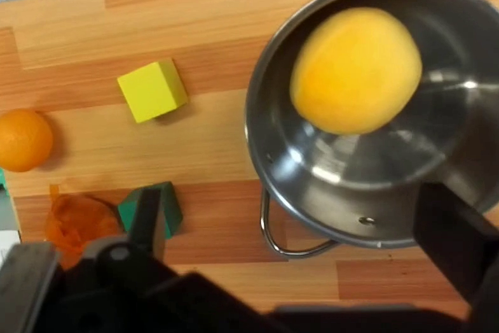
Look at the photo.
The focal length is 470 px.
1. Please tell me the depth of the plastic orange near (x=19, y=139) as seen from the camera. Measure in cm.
29.4
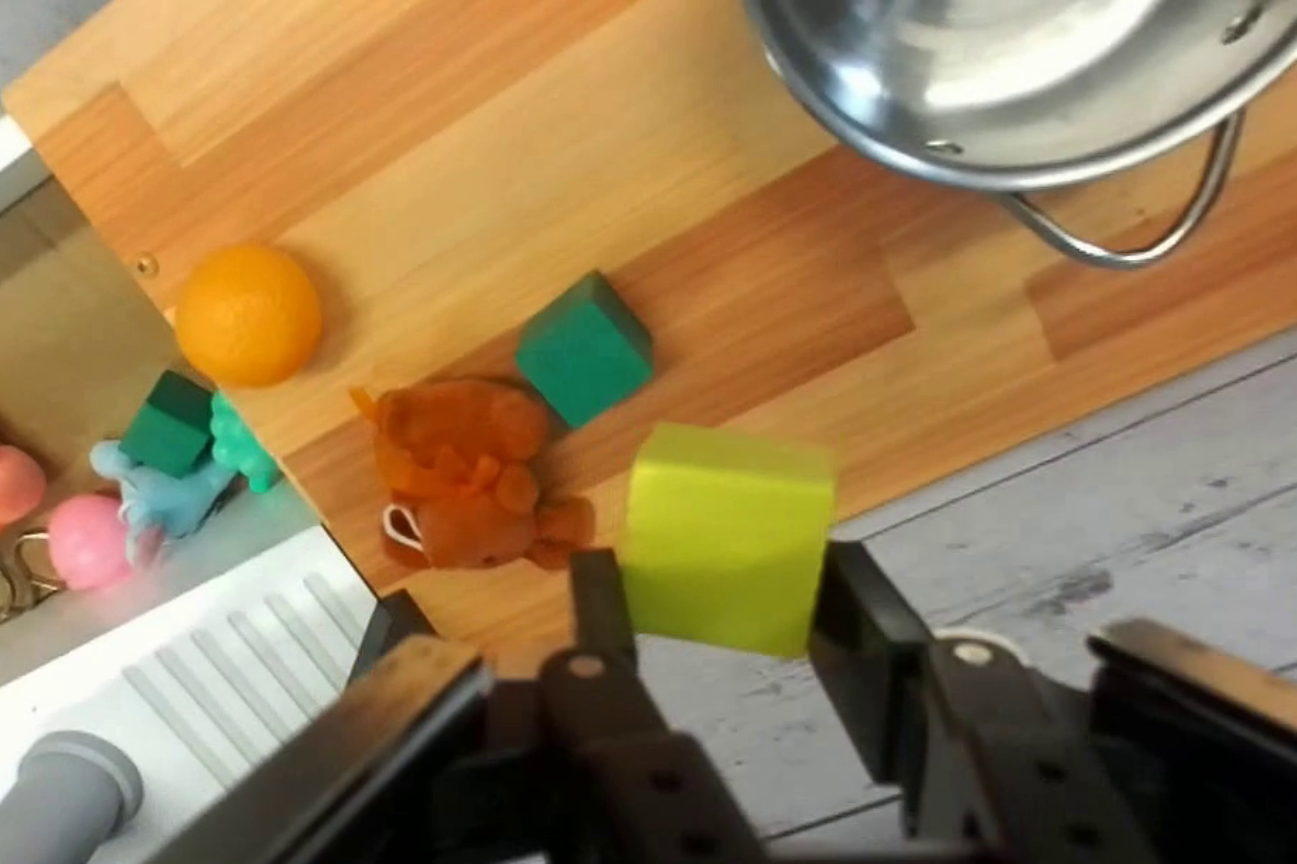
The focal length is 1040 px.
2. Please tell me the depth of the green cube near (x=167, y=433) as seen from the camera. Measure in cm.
42.2
